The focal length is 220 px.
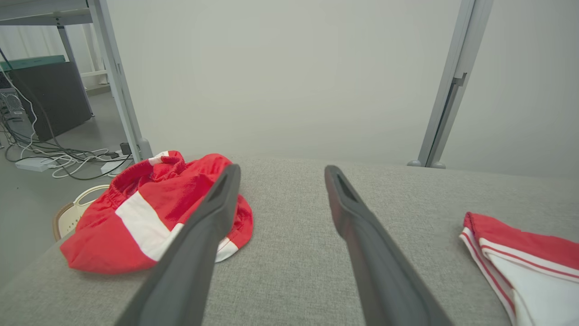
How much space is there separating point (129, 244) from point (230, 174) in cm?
18.4

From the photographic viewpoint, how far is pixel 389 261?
0.060 m

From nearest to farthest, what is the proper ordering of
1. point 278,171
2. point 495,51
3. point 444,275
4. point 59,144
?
point 444,275
point 278,171
point 495,51
point 59,144

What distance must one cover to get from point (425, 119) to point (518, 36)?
0.275m

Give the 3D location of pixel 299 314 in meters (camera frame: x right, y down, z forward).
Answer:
(0.007, 0.127, 0.176)

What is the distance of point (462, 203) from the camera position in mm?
295

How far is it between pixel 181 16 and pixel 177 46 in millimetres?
84

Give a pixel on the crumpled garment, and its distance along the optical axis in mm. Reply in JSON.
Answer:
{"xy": [100, 245], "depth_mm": 196}

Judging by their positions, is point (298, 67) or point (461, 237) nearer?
point (461, 237)

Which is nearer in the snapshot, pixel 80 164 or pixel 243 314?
pixel 243 314

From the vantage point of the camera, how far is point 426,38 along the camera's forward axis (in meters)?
0.542

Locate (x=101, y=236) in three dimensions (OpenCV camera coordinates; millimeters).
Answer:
(-180, 76, 204)

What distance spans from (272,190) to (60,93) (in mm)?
1947

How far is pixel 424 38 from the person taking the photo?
1.780 ft

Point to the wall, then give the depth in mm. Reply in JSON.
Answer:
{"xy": [290, 68], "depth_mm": 631}

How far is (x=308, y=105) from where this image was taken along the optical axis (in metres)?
0.671

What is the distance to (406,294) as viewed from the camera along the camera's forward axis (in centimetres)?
5.3

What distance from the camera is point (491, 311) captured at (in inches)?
6.74

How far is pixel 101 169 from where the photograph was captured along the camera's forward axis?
1.103 metres
